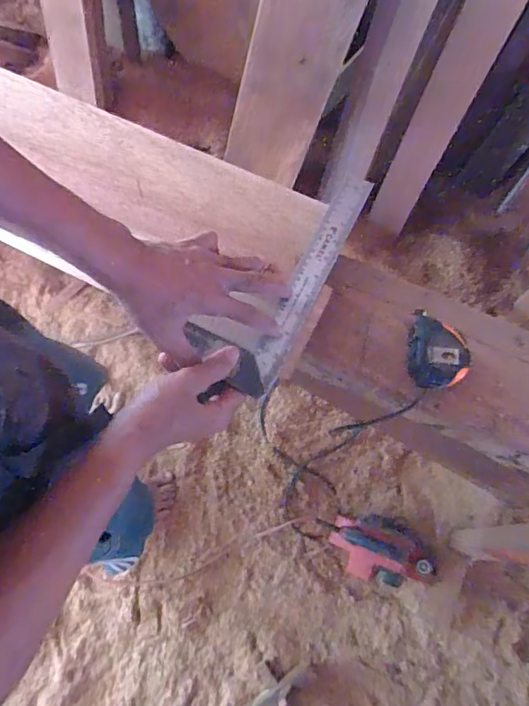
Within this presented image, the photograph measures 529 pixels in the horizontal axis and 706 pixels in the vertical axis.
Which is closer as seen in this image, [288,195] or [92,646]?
[288,195]

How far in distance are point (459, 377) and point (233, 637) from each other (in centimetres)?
90.4

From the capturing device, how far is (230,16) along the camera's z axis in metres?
1.22

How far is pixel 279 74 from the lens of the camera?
0.97 meters

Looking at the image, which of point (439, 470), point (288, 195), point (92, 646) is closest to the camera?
point (288, 195)

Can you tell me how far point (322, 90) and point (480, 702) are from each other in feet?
4.51

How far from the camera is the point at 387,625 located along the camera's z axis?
3.662 feet

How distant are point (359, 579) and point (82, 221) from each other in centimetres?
106.7

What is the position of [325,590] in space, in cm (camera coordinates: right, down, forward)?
(14.9, 57.6, 114.4)

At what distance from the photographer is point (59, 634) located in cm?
109.6

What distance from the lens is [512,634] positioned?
3.576ft

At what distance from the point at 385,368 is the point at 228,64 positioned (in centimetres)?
113.9

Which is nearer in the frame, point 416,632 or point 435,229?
point 416,632

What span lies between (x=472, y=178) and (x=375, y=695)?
1.27 meters

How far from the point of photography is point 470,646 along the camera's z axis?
1098 millimetres

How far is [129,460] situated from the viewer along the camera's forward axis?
406mm

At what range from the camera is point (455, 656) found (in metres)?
1.09

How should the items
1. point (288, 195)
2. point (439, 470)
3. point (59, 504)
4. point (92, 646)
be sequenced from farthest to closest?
1. point (439, 470)
2. point (92, 646)
3. point (288, 195)
4. point (59, 504)

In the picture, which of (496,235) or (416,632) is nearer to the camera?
(416,632)

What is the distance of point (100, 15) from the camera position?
1239mm

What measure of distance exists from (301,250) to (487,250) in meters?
0.92

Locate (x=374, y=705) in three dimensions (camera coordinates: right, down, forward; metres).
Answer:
(0.249, 0.799, 1.067)

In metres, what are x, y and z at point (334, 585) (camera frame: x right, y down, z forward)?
(0.170, 0.565, 1.146)
